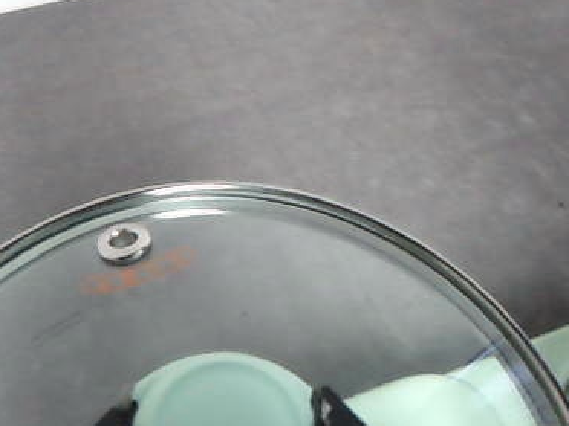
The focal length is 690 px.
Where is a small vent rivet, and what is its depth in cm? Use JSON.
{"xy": [124, 245], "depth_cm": 16.5}
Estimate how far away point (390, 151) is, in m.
0.471
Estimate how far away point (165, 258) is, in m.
0.165
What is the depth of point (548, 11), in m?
0.545
